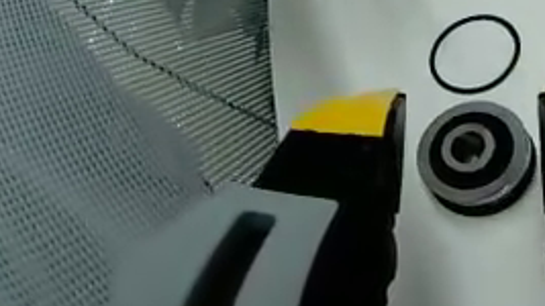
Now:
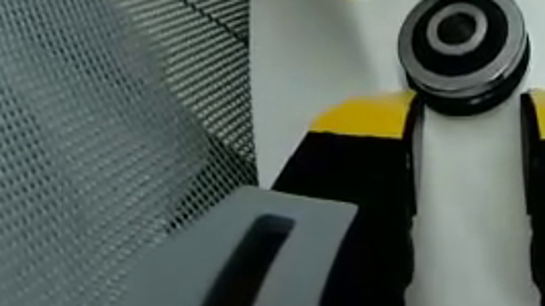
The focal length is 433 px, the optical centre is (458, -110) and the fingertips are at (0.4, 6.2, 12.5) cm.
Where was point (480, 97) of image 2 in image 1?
[494, 203]
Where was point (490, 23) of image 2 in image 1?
[498, 140]
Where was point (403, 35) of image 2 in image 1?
[421, 149]
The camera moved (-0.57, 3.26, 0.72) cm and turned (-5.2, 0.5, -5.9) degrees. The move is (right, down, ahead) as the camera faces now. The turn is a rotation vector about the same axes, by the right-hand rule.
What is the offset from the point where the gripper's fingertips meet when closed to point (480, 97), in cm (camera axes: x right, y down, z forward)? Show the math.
In image 1: (494, 203)
Lens distortion: too large to triangulate
Depth ≈ 11.8 cm
Right of the camera ≈ 0.6 cm
Down from the camera ≈ 6.1 cm
From the fingertips = (right, down, depth) - fingertips = (0.6, 6.1, 11.8) - (0.4, 6.2, 12.5) = (0.2, -0.1, -0.7) cm
Between the fingers? yes
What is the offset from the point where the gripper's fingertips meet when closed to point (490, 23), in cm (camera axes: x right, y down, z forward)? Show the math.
In image 1: (498, 140)
Lens distortion: too large to triangulate
Depth ≈ 13.1 cm
Right of the camera ≈ 1.0 cm
Down from the camera ≈ 4.2 cm
From the fingertips = (right, down, depth) - fingertips = (1.0, 4.2, 13.1) - (0.4, 6.2, 12.5) = (0.6, -2.0, 0.6) cm
Between the fingers? no
